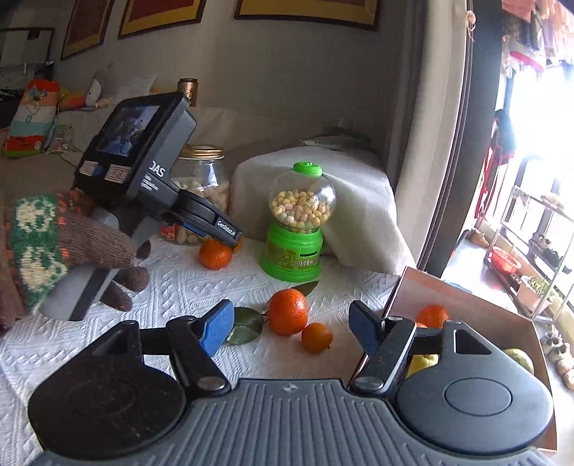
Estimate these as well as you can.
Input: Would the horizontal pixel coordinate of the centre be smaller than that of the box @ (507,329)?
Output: Yes.
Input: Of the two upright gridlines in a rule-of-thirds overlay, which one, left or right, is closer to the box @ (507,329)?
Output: Right.
